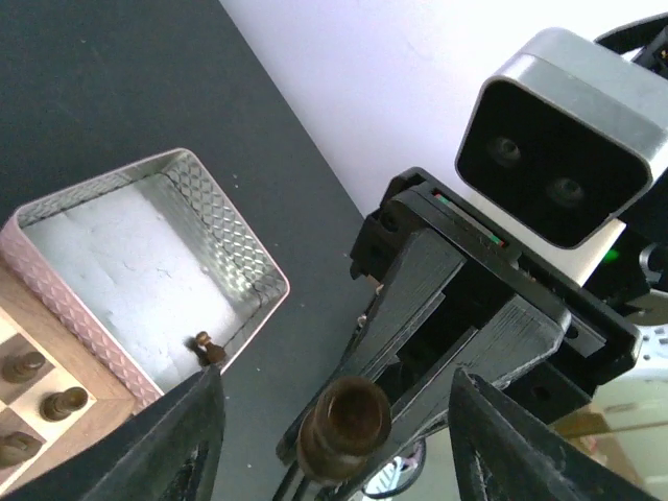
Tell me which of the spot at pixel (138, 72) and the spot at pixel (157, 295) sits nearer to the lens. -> spot at pixel (157, 295)
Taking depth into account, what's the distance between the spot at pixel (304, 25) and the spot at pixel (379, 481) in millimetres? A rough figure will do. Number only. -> 655
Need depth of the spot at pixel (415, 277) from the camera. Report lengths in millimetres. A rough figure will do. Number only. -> 130
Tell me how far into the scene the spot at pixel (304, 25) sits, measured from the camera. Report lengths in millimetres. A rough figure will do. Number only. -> 644
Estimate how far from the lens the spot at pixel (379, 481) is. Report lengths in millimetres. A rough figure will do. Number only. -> 464
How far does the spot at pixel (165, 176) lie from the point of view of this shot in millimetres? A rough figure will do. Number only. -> 405
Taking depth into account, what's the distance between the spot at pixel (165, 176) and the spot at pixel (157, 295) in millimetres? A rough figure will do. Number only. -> 126
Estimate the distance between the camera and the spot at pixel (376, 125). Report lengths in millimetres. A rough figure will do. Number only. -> 669
